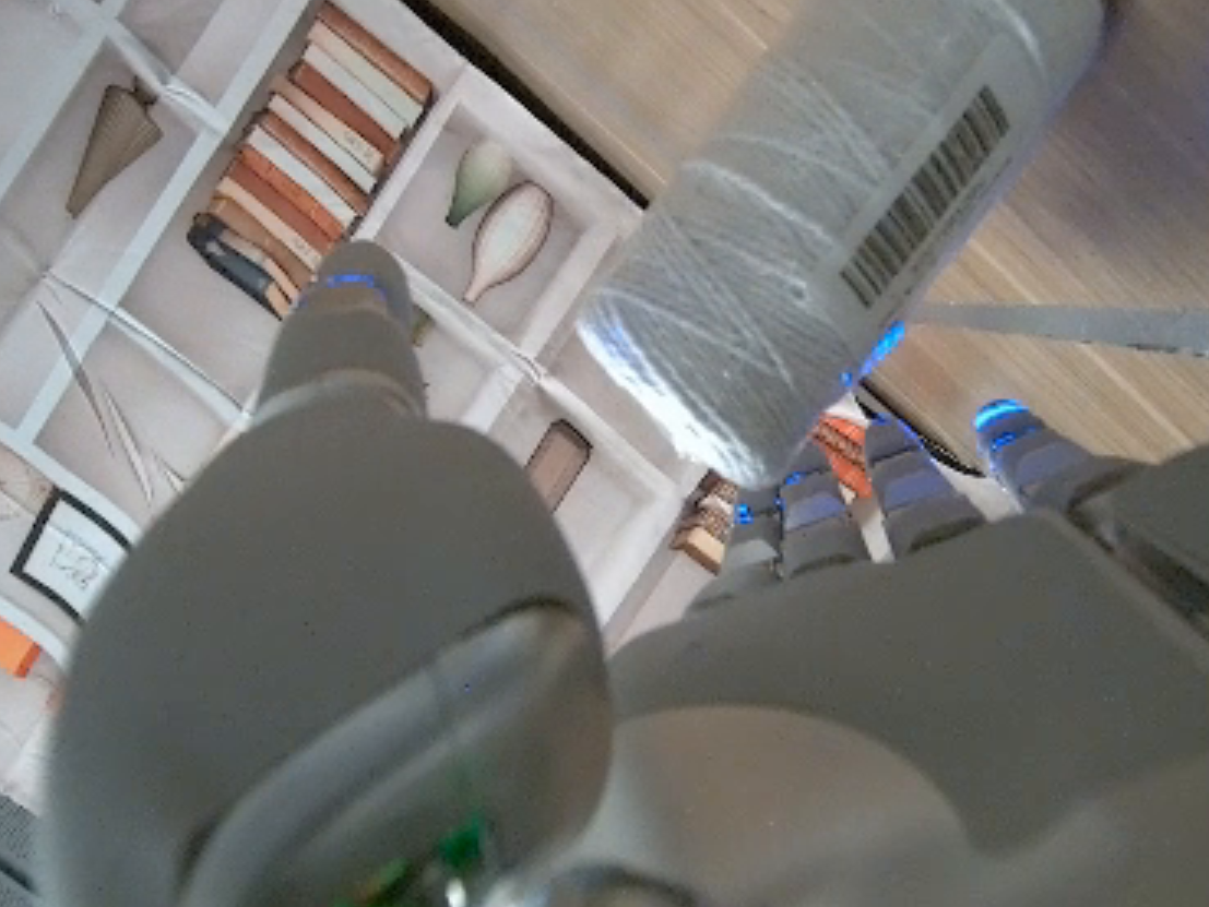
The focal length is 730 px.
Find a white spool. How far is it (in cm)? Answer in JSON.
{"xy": [843, 171], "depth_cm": 12.0}
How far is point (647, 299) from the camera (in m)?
0.125
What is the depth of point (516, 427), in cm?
72.3
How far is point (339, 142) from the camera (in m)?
0.681
